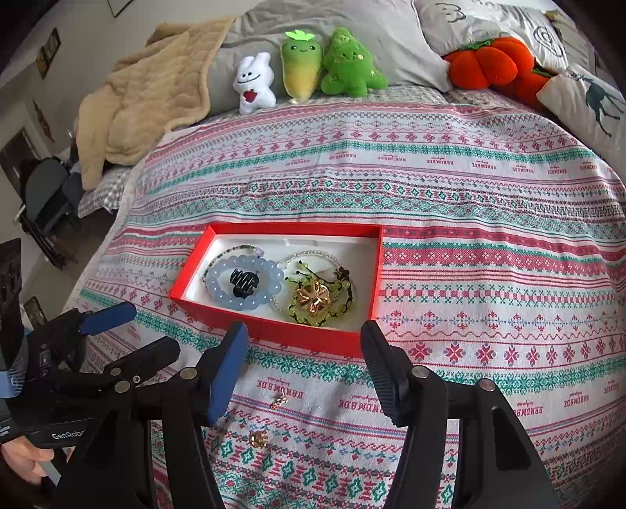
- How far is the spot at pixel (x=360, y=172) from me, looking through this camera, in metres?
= 0.300
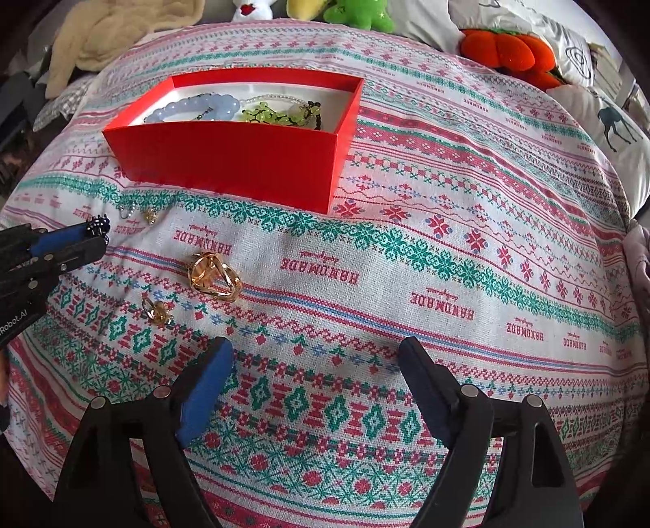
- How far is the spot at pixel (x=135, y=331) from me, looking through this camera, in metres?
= 0.108
